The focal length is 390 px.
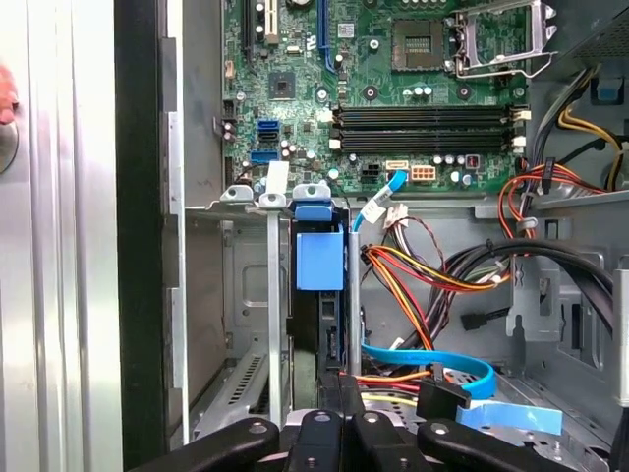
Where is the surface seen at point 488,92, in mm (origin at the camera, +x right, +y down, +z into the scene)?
(141, -120, 312)

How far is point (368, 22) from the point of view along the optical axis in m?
0.31

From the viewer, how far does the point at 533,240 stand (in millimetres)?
256

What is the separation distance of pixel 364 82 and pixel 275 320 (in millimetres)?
221

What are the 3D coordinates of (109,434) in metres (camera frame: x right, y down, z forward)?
(-0.186, 0.175, 0.348)

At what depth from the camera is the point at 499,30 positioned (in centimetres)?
31.0

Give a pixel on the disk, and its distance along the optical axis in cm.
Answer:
[319, 325], 18.3 cm

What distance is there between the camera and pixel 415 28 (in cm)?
31.1

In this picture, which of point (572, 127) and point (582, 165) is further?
point (582, 165)

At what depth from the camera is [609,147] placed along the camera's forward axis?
12.52 inches

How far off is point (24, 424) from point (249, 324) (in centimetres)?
22.8

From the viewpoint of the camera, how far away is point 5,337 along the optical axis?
34.8cm

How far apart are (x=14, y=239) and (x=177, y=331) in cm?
27.6

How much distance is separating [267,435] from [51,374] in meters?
0.34

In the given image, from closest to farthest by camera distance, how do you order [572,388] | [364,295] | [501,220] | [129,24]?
1. [129,24]
2. [572,388]
3. [501,220]
4. [364,295]

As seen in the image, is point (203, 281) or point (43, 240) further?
point (43, 240)

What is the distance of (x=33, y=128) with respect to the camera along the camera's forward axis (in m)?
0.34

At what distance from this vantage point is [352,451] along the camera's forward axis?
0.379ft

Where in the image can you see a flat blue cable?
(430,357)
